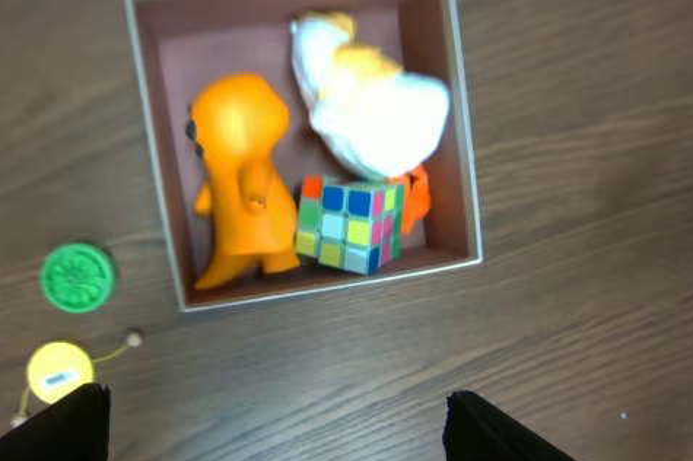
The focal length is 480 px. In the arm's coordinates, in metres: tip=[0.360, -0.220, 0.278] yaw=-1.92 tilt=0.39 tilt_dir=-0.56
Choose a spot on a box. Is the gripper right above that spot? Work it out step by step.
Box: at (209, 21)
Where the gripper would land: (251, 262)
Offset right in the image ≈ -0.030 m
Offset up in the image ≈ 0.168 m
Image right, in the arm's axes = (cos(yaw), sin(yaw)) = (cos(-1.92), sin(-1.92)) = (-0.342, -0.940)
Image up, in the arm's axes = (-sin(yaw), cos(yaw)) = (0.940, -0.342)
Move = offset right × image right + offset up × image up = -0.030 × (-0.342, -0.940) + 0.168 × (0.940, -0.342) = (0.168, -0.029) m
New position = tip + move = (0.360, -0.220) + (0.168, -0.029) = (0.528, -0.249) m
Length of the move = √(0.168² + (-0.029)²) = 0.170 m
Lined up (within 0.02 m)? 0.170 ≥ 0.02, so no
